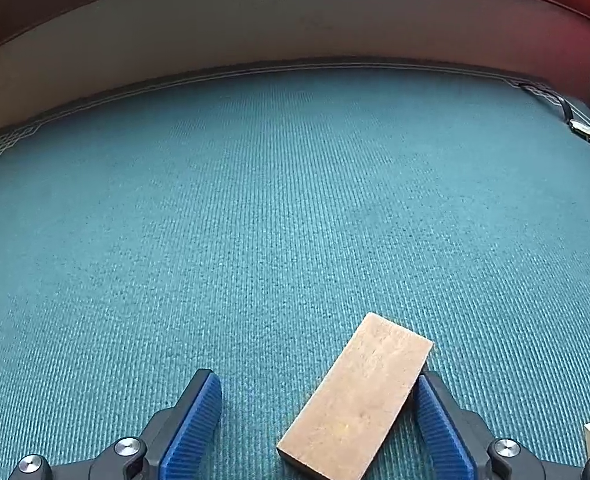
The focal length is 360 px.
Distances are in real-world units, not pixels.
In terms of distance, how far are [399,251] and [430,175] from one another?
0.071 m

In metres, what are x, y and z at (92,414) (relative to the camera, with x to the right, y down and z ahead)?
(-0.082, 0.066, 0.113)

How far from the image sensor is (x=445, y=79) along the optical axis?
0.331 m

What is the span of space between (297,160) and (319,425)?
0.534 ft

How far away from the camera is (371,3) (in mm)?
333

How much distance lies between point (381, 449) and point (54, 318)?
0.159 metres

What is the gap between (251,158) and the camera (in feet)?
0.735

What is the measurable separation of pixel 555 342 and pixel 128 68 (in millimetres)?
453

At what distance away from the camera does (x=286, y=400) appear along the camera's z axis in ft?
0.385

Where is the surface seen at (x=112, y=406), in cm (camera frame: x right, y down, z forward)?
(-7.2, 6.2, 11.6)

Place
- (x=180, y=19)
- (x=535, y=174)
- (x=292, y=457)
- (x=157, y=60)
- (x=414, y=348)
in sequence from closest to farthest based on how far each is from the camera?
1. (x=292, y=457)
2. (x=414, y=348)
3. (x=535, y=174)
4. (x=180, y=19)
5. (x=157, y=60)

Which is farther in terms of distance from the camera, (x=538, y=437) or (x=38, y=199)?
(x=38, y=199)

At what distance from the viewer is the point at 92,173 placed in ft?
0.762

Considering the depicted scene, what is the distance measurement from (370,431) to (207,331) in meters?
0.077

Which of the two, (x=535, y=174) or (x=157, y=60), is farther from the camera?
(x=157, y=60)

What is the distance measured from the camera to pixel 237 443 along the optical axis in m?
0.107

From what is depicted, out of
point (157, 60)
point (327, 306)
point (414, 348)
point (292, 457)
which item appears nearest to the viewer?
point (292, 457)

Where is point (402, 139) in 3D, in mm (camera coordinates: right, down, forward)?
(74, -72, 237)

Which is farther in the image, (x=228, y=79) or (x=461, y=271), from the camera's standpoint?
(x=228, y=79)

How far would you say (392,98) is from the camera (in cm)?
28.8

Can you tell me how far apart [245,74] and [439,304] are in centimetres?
30.2

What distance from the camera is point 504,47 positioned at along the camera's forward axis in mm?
364

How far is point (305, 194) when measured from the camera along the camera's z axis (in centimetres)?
19.6
